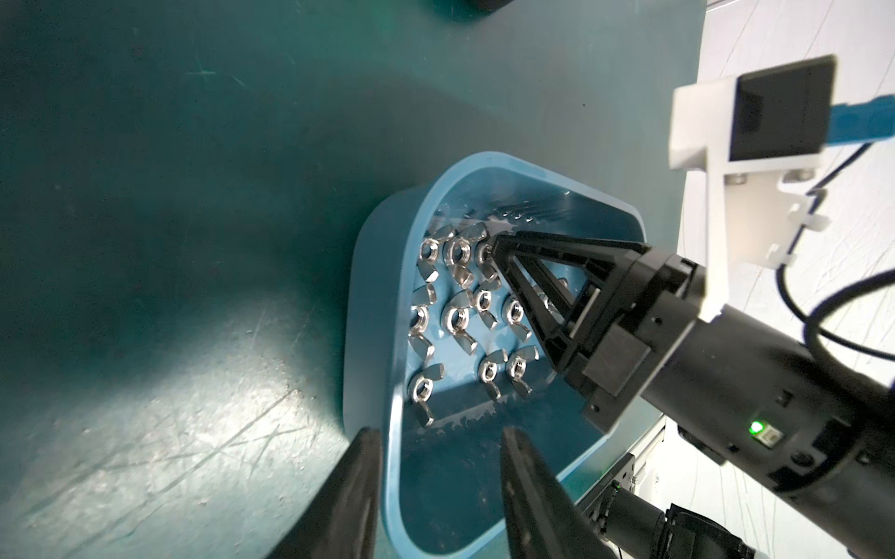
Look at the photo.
From the wrist cam's point of view, where is the blue storage box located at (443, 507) relative to the gripper's aim, horizontally and vertically? Reply in plain English. 1 mm left and 72 mm down in the gripper's own frame.
How far forward is the blue storage box, measured from the fingertips along where the gripper points? Tell me briefly. 23 mm ahead.
